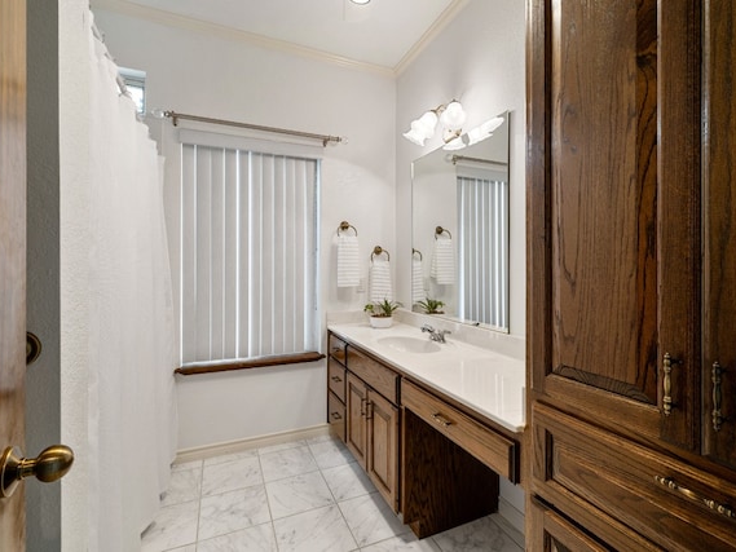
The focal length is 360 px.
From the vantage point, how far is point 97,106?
118cm

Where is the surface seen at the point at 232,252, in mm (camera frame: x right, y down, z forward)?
(-862, -148, 2334)

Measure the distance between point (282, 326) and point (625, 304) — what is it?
2109mm

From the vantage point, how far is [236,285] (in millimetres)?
2353

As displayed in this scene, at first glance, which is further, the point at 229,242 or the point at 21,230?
the point at 229,242

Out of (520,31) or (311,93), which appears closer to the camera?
(520,31)

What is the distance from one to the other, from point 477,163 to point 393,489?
164 cm

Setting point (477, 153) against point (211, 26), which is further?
point (211, 26)

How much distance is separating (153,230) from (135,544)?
1.33 m

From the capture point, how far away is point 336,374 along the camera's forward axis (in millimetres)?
2349

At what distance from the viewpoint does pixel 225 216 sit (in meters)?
2.31

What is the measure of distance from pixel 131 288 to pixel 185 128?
3.93 feet

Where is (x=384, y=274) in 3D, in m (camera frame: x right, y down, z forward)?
(0.13, -0.01, 2.58)

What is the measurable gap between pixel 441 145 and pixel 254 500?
2225 mm

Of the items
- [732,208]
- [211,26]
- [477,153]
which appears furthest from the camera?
[211,26]

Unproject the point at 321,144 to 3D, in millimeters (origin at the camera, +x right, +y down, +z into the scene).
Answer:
(-312, -898, 2472)

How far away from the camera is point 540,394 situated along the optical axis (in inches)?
34.2

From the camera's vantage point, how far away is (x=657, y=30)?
0.60m

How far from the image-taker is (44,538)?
2.29 ft

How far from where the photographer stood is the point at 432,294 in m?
2.27

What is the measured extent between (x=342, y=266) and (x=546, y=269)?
1.75 metres

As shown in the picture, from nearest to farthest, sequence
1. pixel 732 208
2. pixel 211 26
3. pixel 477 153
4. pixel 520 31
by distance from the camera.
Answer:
1. pixel 732 208
2. pixel 520 31
3. pixel 477 153
4. pixel 211 26

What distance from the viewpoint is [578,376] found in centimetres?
76
